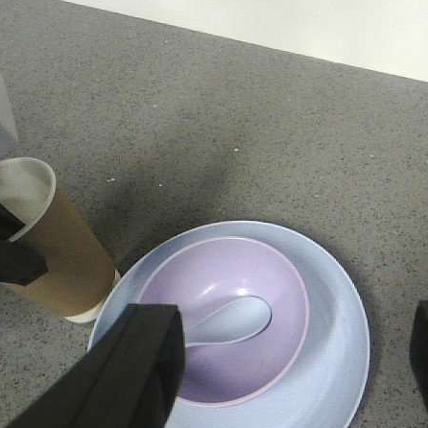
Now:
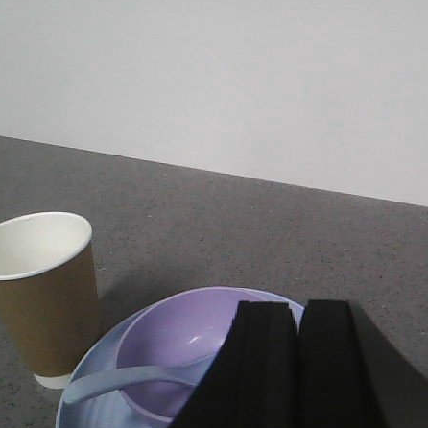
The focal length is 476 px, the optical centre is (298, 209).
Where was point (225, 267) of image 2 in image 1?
[241, 179]
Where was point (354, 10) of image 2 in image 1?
out of view
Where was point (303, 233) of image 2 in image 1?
[325, 132]
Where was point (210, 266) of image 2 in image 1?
[224, 178]
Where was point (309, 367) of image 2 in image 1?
on the gripper
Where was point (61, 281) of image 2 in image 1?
[64, 257]
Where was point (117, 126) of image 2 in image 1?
out of view
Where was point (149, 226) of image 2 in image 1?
[155, 121]
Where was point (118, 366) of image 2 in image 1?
hidden
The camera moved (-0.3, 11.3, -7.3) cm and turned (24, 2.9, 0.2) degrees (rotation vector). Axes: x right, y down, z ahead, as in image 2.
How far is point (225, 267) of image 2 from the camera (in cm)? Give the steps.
In image 1: (241, 179)
Lens distortion: small
Corrected for the turn = (241, 179) rotated by (-24, -2.9, -0.2) degrees = (212, 387)
Parallax in y = 387 - 267 = 120 px
Pixels from centre = 387 - 209 = 178 px
Depth = (focal length * move down - pixels from centre * move ahead) / parallax = (476 * 11.3 - 178 * (-7.3)) / 120 = (5378.8 - (-1299.4)) / 120 = 6678.2 / 120 = 55.7 cm
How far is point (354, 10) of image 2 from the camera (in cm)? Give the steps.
In image 1: out of view, so can't triangulate
Estimated depth: about 59.2 cm
